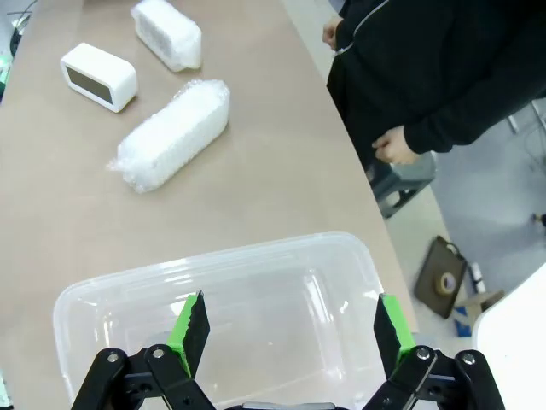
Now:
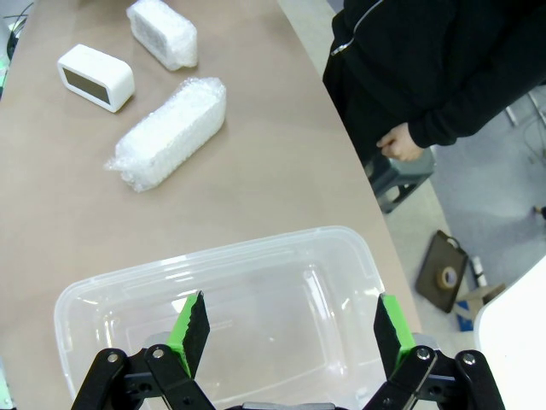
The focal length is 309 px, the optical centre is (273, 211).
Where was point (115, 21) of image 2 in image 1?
[119, 21]
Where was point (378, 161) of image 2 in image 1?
[379, 166]
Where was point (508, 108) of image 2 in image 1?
[510, 116]
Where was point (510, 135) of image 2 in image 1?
[511, 142]
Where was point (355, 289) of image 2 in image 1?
[354, 295]
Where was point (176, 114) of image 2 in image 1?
[179, 116]
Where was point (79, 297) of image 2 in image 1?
[79, 298]
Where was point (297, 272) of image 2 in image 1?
[297, 277]
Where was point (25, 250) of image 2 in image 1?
[24, 249]
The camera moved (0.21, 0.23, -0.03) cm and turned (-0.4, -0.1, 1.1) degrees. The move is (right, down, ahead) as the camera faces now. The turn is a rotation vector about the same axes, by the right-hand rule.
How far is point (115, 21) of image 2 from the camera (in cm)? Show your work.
Match in image 1: (119, 21)
Lens distortion: too large to triangulate
Estimated depth ≈ 48.4 cm
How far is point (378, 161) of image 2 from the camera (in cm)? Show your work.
Match in image 1: (379, 166)
Lens distortion: small
With the camera's turn undone = (379, 166) rotated by (0.4, 0.1, -1.1) degrees = (379, 162)
Disparity in x = 379 − 378 = 1 px, too small to triangulate
Estimated depth ≈ 110.1 cm
